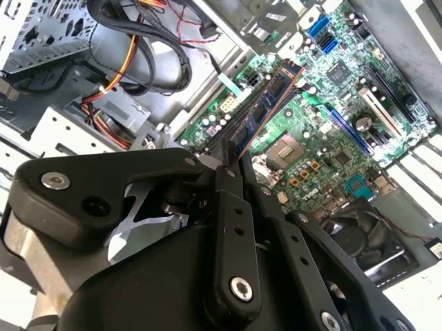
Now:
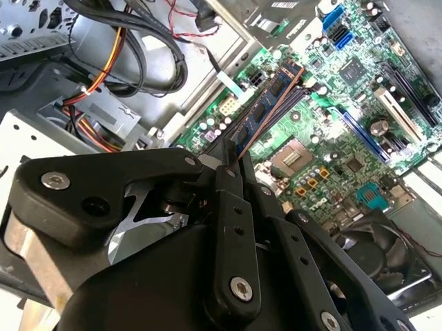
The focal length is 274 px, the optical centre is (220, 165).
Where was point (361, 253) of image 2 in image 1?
[347, 236]
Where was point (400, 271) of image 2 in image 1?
[378, 249]
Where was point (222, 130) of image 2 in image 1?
[222, 126]
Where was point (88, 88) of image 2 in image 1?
[105, 88]
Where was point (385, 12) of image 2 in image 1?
[365, 21]
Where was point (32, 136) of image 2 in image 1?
[66, 127]
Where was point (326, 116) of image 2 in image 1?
[315, 113]
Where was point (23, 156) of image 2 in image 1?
[58, 144]
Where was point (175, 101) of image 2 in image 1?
[180, 100]
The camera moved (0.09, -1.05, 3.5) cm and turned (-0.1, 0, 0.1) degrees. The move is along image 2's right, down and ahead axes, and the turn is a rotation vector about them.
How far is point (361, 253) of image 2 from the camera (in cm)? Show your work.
Same point in image 1: (347, 236)
Lens distortion: small
With the camera's turn undone = (347, 236) rotated by (0.1, 0, -0.1) degrees = (347, 235)
Parallax in y = 235 - 253 = -18 px
Pixels from centre = 235 - 165 = 70 px
Depth = (focal length · move down - pixels from centre · move ahead) / parallax = (274 · (-1.05) - 70 · 3.5) / (-18) = (-287.7 - 245) / (-18) = -532.7 / (-18) = 29.6 cm
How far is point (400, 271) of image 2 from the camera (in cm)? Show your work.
Same point in image 1: (378, 249)
Lens distortion: small
With the camera's turn undone = (378, 249) rotated by (0.1, 0, -0.1) degrees = (378, 248)
Parallax in y = 248 - 271 = -23 px
Pixels from centre = 248 - 165 = 83 px
Depth = (focal length · move down - pixels from centre · move ahead) / parallax = (274 · (-1.05) - 83 · 3.5) / (-23) = (-287.7 - 290.5) / (-23) = -578.2 / (-23) = 25.1 cm
